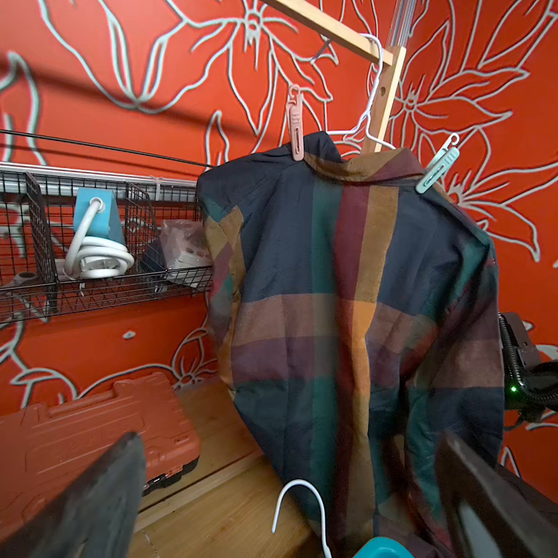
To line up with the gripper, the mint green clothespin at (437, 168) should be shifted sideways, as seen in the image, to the left.
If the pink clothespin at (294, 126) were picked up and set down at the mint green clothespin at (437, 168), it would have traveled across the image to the right.
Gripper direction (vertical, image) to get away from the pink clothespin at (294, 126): down.
